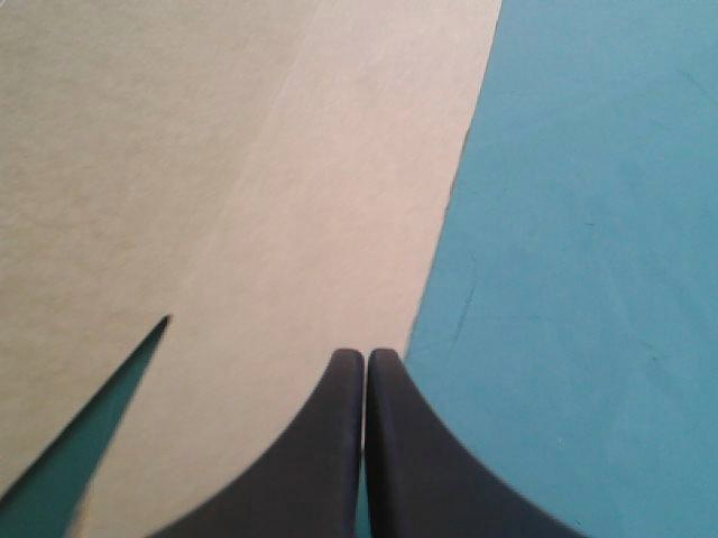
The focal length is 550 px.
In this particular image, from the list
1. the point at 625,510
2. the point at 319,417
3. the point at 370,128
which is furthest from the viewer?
the point at 370,128

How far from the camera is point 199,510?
0.064 m

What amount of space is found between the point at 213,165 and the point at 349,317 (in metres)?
0.097

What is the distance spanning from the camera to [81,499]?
0.195 m

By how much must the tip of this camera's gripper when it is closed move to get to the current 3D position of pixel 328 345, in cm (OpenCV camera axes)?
(-1.3, 0.9, 10.0)

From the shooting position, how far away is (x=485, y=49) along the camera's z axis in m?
0.301

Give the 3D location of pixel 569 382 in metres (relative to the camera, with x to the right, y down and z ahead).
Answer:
(0.085, 0.056, 0.223)

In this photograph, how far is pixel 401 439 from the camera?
0.270 feet

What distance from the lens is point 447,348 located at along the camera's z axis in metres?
0.229

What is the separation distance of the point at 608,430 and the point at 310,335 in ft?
0.398

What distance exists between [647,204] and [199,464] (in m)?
0.222

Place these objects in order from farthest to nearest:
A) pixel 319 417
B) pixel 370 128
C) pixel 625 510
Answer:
pixel 370 128 → pixel 625 510 → pixel 319 417

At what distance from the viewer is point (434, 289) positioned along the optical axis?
240mm

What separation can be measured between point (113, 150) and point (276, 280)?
0.330 ft

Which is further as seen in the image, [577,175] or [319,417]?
[577,175]

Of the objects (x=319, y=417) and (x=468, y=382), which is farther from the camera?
(x=468, y=382)

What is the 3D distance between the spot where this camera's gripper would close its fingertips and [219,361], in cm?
11.0

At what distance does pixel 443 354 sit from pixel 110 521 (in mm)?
134

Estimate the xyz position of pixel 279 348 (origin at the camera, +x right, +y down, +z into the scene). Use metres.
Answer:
(-0.031, 0.042, 0.220)

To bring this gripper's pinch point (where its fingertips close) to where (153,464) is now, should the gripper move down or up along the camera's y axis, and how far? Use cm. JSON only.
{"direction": "down", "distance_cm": 4.7}

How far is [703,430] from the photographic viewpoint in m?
0.216

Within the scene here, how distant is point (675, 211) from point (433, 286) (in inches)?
4.70

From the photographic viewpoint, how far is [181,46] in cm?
29.1

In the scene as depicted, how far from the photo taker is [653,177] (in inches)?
10.45

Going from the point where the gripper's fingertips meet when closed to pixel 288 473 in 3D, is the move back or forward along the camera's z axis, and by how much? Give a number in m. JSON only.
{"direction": "back", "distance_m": 0.050}

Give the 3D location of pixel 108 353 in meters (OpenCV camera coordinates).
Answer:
(-0.096, 0.043, 0.215)
